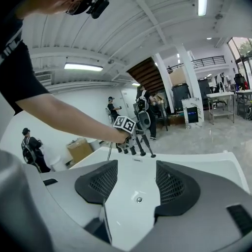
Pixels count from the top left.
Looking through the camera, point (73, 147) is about 76 in away.
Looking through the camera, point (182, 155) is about 17 in away.
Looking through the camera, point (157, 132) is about 91 in away.
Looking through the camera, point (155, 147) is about 64 in away.
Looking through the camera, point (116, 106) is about 167 in away.
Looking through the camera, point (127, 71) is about 118 in away.
